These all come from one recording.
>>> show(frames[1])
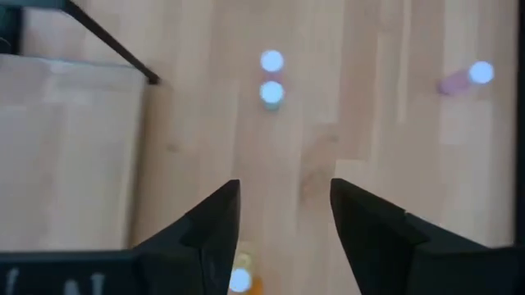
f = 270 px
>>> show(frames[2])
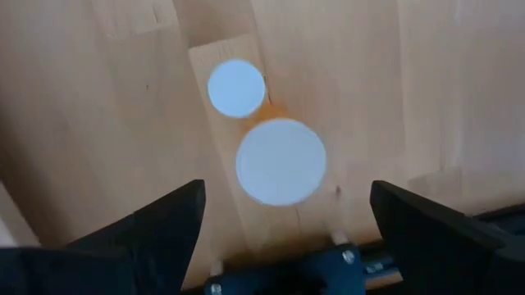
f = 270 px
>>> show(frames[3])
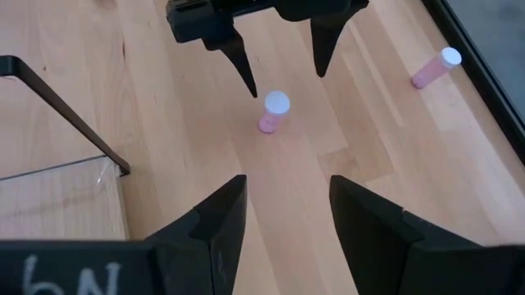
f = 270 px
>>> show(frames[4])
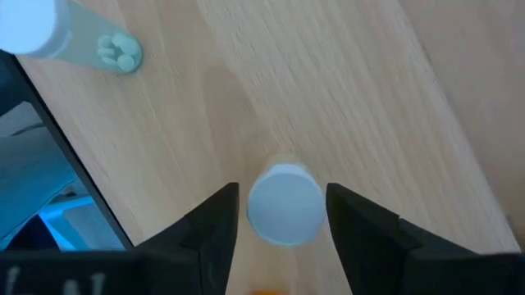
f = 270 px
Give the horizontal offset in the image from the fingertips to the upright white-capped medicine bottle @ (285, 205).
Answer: Approximately 0.3 cm left.
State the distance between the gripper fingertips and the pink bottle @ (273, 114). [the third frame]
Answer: I'd put it at 17.3 cm.
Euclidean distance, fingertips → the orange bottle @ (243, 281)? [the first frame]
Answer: 23.7 cm from the fingertips.
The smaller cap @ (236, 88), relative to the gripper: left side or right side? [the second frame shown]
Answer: Left!
